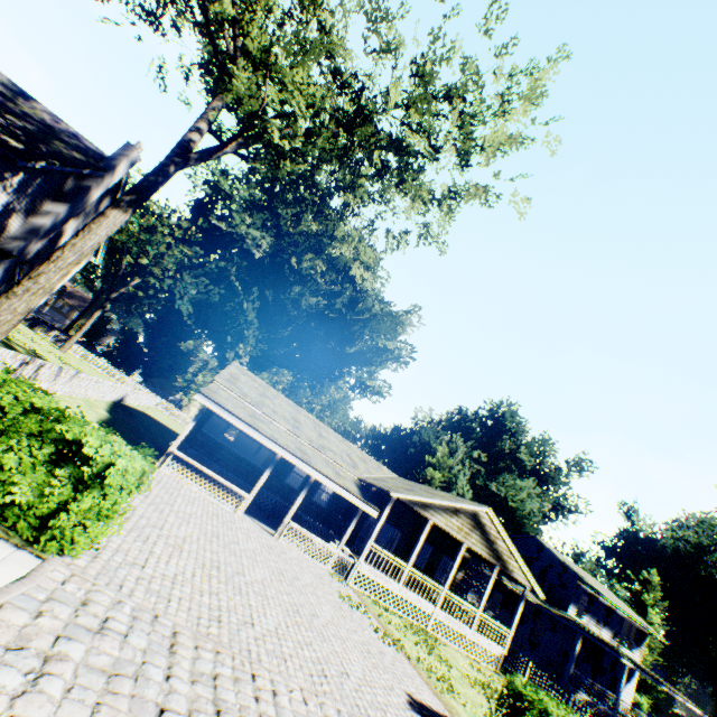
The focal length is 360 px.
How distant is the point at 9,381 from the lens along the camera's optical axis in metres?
5.46

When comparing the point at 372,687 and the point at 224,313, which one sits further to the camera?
the point at 224,313

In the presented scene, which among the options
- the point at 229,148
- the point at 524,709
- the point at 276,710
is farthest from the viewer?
the point at 229,148

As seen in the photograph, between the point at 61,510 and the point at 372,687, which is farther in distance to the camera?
the point at 372,687

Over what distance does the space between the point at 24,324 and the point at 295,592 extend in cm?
4447

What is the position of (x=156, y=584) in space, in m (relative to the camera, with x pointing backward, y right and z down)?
(-6.56, -3.70, 4.13)

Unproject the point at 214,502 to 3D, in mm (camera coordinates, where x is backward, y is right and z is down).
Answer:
(-15430, -6196, 6196)

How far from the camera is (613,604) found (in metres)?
30.6

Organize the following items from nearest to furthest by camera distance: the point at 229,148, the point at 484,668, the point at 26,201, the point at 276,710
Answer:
the point at 276,710 < the point at 229,148 < the point at 26,201 < the point at 484,668

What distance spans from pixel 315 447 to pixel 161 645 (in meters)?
15.7

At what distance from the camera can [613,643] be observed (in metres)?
31.6

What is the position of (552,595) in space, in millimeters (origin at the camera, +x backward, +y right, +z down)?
(-32000, 17350, 21150)

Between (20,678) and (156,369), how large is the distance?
203 ft

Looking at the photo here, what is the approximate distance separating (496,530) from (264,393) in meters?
16.1

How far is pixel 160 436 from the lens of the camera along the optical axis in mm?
23641

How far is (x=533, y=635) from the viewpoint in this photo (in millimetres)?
29125

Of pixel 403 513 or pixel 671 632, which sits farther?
pixel 671 632

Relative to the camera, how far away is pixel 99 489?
561cm

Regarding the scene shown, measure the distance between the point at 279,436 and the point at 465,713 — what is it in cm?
1218

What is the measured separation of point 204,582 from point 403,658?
7.66 m

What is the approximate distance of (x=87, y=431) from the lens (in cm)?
602

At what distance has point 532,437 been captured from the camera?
57.4 meters

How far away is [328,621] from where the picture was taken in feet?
34.0
